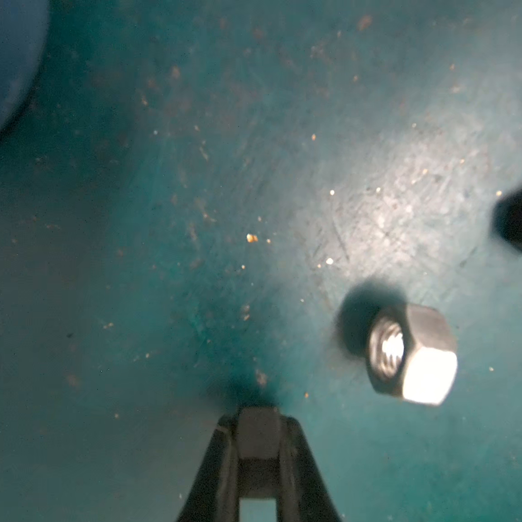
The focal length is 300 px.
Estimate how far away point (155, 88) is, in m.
0.08
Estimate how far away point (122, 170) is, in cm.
8.2
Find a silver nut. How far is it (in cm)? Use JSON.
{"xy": [413, 352], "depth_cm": 7.4}
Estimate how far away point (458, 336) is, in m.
0.10
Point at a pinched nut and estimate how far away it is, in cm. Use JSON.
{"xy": [255, 447], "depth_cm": 7.8}
